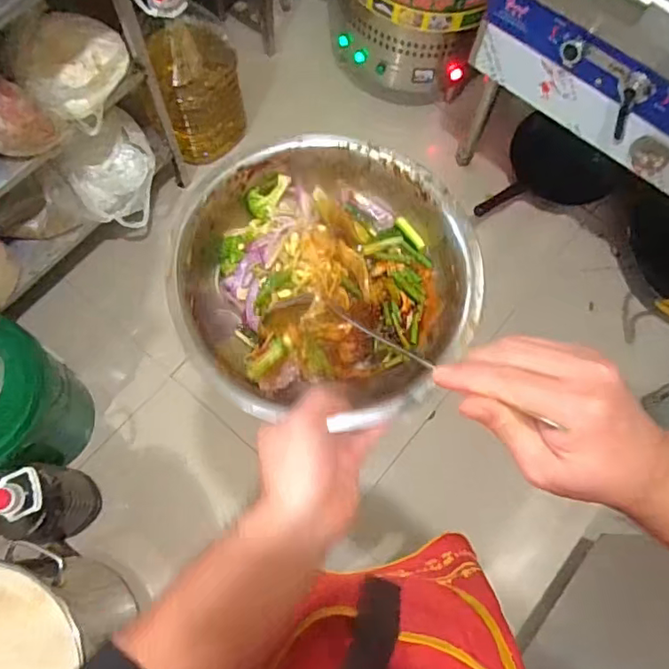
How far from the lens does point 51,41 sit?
3.874ft

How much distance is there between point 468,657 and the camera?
0.379 metres

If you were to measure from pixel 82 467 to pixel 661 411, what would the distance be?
4.798 feet

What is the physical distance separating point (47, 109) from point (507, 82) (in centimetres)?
104.6

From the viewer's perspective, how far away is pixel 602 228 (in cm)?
178.2

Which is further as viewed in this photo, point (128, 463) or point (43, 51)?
point (128, 463)

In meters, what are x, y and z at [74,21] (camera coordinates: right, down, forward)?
(-0.550, -0.661, 1.188)

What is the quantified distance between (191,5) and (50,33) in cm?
39.7

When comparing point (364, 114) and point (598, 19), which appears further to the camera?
point (364, 114)

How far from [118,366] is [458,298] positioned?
4.366ft

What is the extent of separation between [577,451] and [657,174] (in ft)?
4.024

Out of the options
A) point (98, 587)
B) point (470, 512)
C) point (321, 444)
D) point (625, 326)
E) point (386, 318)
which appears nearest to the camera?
point (321, 444)

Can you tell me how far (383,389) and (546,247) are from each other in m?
1.534

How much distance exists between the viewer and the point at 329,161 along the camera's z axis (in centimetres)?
56.1

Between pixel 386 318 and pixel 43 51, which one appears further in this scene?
pixel 43 51

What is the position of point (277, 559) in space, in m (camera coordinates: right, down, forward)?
(-0.038, 0.150, 0.374)

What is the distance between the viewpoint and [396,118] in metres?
2.008

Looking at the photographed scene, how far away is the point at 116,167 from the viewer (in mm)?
1473

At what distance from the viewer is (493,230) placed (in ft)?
6.376

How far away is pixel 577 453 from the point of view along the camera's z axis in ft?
1.030

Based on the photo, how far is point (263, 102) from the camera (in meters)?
1.966

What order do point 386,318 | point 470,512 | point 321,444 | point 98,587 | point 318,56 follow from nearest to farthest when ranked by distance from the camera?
point 321,444 → point 386,318 → point 98,587 → point 470,512 → point 318,56

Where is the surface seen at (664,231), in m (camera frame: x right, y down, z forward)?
(0.975, -0.306, 1.662)
